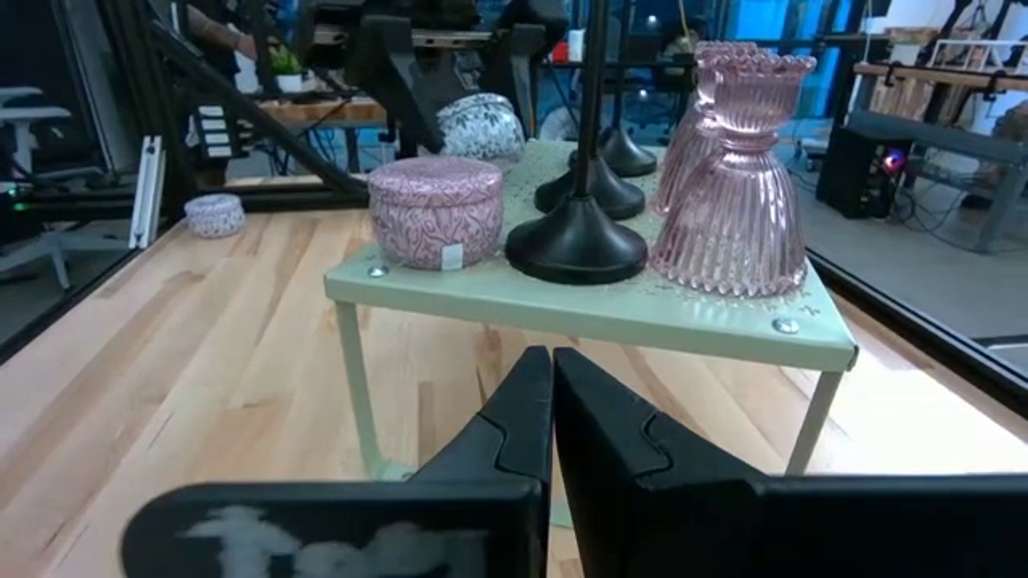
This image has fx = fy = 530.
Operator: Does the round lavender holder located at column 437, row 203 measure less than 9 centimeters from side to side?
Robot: yes
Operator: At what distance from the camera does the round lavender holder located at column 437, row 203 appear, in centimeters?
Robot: Close to 22.0 centimeters.
